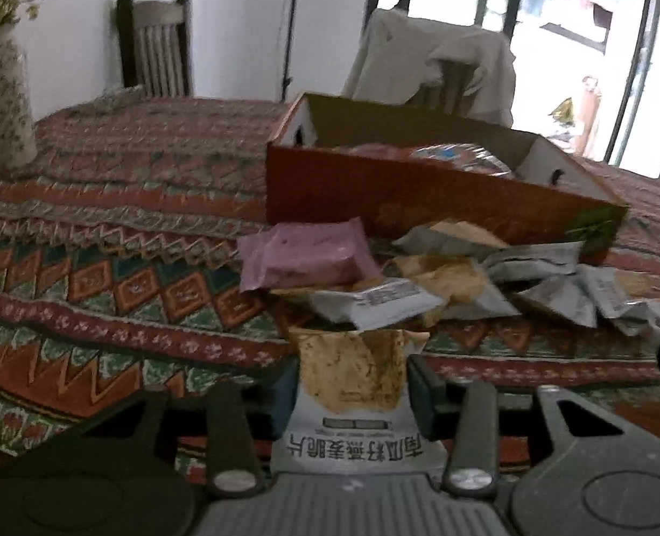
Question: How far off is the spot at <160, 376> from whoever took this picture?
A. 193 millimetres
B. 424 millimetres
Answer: A.

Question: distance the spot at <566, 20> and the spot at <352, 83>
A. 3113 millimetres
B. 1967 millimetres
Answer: A.

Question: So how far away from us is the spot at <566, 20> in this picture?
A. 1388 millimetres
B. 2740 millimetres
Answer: B.

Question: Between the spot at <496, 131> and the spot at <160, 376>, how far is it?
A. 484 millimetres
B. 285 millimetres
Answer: A.

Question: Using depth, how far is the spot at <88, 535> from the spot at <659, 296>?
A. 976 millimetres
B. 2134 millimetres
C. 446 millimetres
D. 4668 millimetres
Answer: C.

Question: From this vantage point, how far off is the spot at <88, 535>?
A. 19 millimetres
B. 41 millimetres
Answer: B.

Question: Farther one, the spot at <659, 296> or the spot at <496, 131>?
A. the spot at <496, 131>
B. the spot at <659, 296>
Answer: A.

